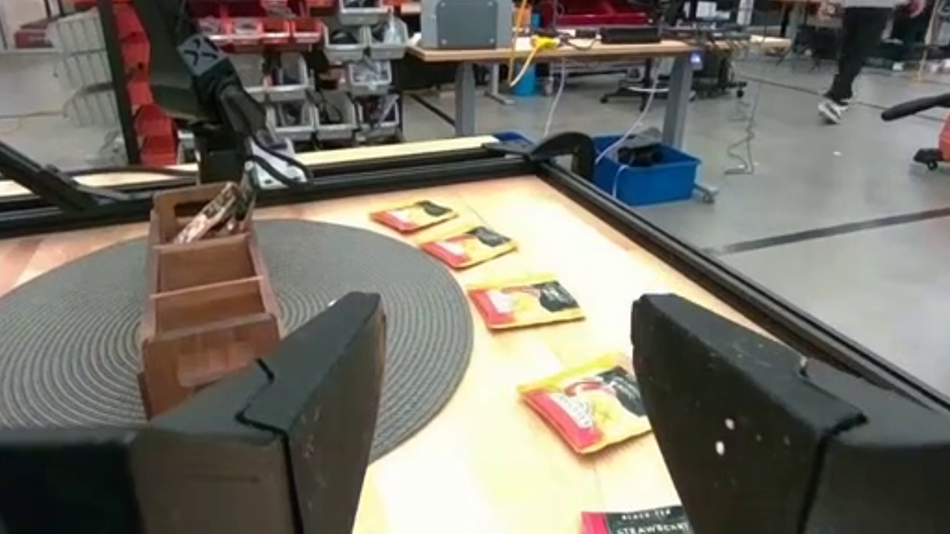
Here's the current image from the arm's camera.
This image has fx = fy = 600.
Measured sideways from the fingers, the position of the packet at pixel (589, 403) is 0.072 m right.
Only counting the approach direction, the packet at pixel (589, 403) is forward of the fingertip plane by 0.198 m.
In the gripper's frame, the packet at pixel (589, 403) sits relative to its pointing line, up or down, at 0.184 m down.
